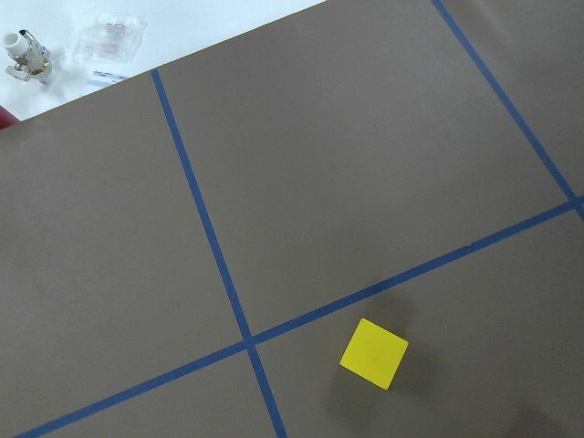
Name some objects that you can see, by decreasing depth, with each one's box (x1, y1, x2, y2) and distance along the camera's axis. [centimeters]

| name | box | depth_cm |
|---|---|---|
| clear plastic bag | [73, 14, 146, 63] | 67.7 |
| white plastic fitting | [4, 33, 29, 57] | 60.1 |
| yellow cube | [340, 318, 409, 390] | 39.3 |

